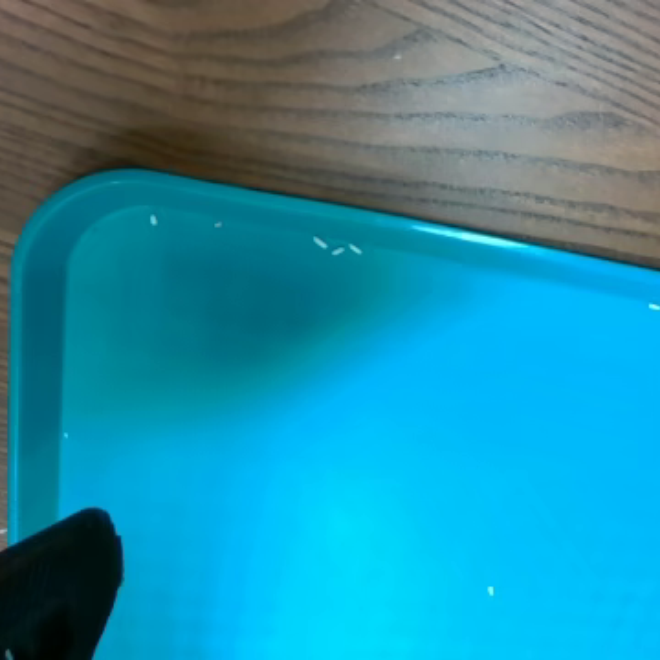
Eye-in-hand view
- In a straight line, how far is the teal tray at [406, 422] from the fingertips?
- Around 0.175 m.
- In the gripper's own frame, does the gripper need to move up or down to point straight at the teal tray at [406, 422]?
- Down.
